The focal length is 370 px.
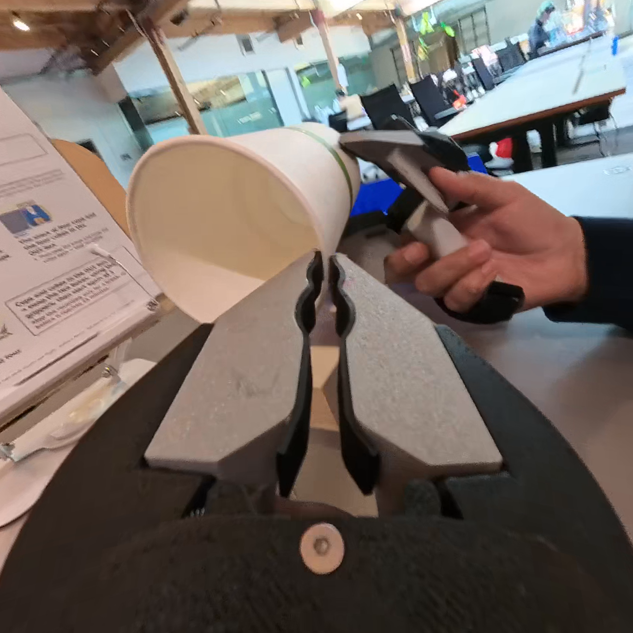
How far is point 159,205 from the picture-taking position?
15.5 centimetres

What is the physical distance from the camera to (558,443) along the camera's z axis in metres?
0.068

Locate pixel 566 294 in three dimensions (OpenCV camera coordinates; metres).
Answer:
(0.183, -0.017, 0.265)

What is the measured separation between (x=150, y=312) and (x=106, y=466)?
378 mm

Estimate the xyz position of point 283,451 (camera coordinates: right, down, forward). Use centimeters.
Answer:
(-0.6, 2.5, 7.3)

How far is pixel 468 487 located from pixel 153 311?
41.1 centimetres

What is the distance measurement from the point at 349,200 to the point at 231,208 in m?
0.056

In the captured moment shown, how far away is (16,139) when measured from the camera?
15.55 inches

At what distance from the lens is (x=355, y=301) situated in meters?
0.104

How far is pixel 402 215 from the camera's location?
0.291 meters

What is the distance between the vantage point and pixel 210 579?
0.050 metres

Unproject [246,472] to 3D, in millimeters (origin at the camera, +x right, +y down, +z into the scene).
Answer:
(-12, 27, 69)

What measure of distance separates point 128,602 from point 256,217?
15.4cm

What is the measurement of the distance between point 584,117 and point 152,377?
2.045 meters

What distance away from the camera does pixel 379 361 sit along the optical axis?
0.086 m

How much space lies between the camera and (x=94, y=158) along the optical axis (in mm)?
442

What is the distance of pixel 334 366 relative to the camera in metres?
0.315

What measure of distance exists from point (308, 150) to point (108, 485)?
0.442 feet
